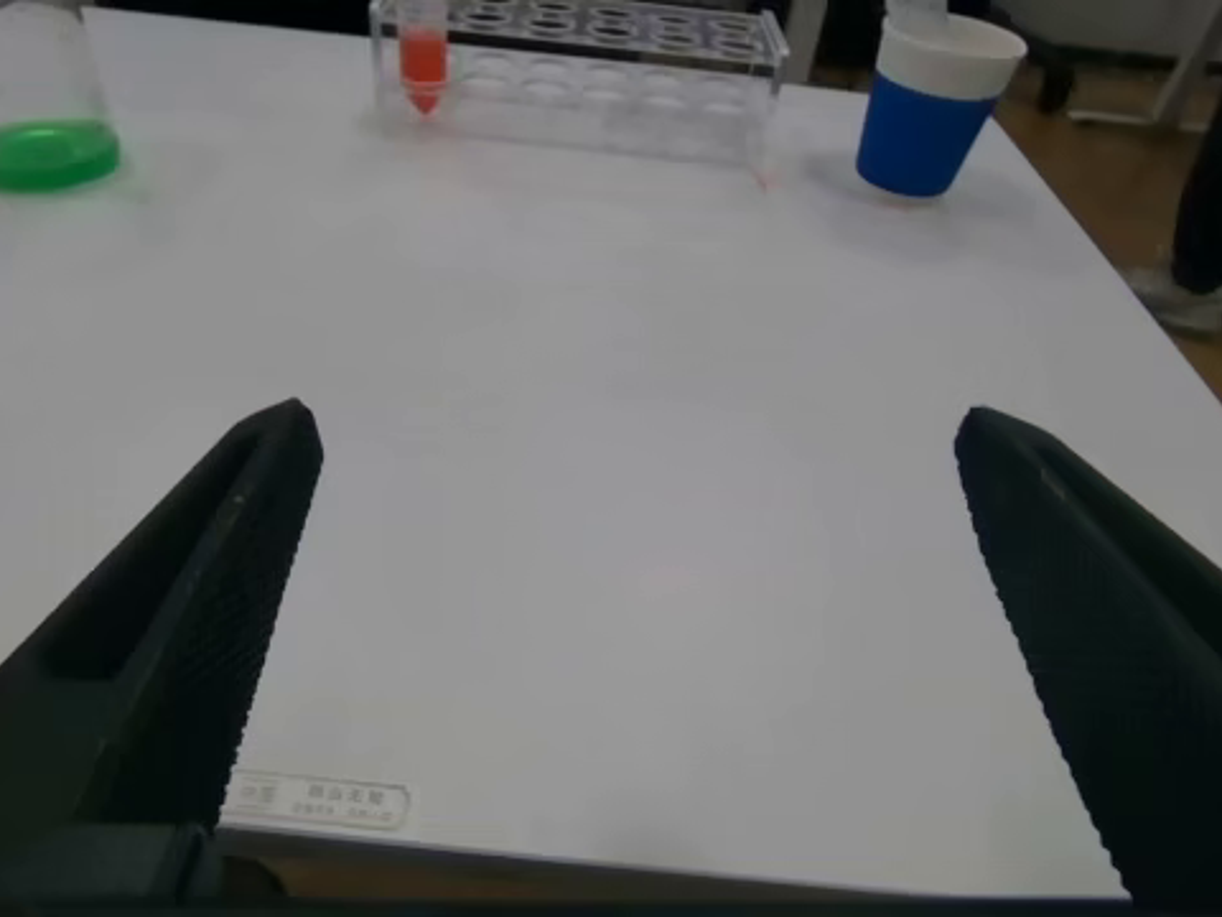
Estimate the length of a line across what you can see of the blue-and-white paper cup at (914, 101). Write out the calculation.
True size ≈ 6.4 cm
Opposite edges: (872, 93), (987, 116)
Size in the image = √((987 - 872)² + (116 - 93)²) = 117 px
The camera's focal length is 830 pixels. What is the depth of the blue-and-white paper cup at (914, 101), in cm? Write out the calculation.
Depth = focal length × true size / size in the image = 830 × 6.4 / 117 = 45.4 cm
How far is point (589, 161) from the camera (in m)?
0.51
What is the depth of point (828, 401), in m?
0.35
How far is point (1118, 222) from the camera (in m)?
2.15
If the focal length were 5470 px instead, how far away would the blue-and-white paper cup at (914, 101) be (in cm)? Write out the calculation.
Depth = focal length × true size / size in the image = 5470 × 6.4 / 117 = 299.2 cm
